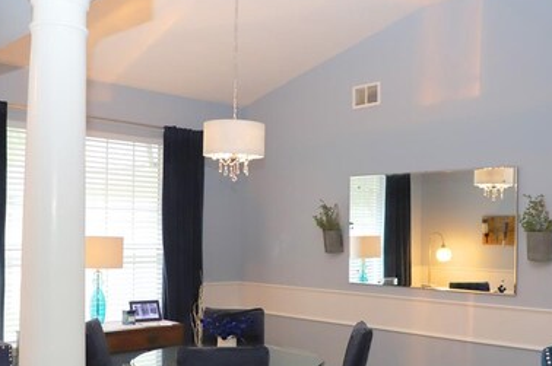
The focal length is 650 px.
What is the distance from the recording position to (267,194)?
6.43 meters

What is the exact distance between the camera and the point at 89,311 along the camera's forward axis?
533 cm

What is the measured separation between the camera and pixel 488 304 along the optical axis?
461 centimetres

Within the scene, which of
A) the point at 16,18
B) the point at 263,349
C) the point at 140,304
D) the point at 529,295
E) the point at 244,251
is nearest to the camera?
the point at 16,18

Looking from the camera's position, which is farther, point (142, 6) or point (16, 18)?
point (142, 6)

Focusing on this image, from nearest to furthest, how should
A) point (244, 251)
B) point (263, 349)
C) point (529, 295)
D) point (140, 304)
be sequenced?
point (263, 349) → point (529, 295) → point (140, 304) → point (244, 251)

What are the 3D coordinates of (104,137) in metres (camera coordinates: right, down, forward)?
(-1.48, -0.39, 5.70)

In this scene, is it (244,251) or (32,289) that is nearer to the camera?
(32,289)

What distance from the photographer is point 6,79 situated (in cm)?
513

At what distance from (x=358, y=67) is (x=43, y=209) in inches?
166

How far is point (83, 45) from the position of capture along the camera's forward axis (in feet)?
6.18

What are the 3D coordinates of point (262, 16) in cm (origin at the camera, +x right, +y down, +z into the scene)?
(-10, -125, 502)

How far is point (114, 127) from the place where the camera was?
227 inches

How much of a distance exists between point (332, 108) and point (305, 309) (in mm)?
1855

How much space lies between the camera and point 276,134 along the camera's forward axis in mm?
6392

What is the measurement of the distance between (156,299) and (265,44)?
97.3 inches

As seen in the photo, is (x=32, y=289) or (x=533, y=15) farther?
(x=533, y=15)

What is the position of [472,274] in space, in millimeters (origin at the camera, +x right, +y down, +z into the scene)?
(1442, 676, 4715)

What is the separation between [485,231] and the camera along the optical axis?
464 cm

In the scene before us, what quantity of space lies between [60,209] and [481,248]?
358 centimetres

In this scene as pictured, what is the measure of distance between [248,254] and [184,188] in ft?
3.30

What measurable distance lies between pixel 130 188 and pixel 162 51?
1268mm

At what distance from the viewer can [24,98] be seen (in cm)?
522
